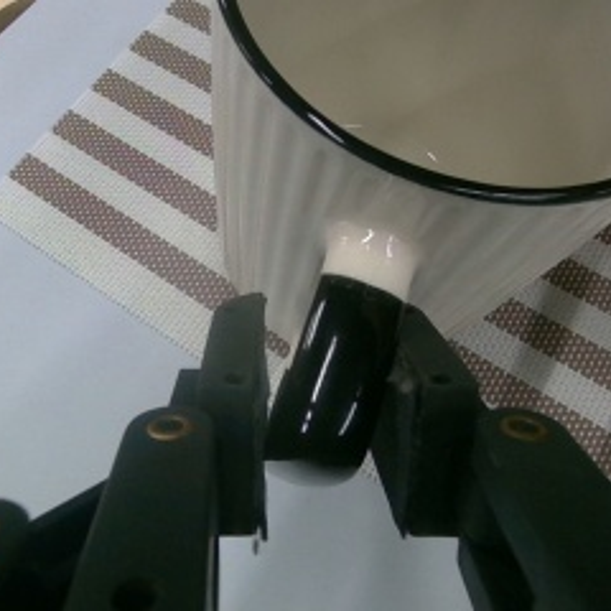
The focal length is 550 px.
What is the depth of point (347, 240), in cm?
7.3
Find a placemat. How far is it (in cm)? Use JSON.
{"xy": [103, 197], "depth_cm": 19.2}
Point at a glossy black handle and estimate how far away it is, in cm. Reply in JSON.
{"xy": [324, 413], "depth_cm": 6.8}
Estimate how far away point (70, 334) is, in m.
0.176
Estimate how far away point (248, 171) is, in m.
0.082
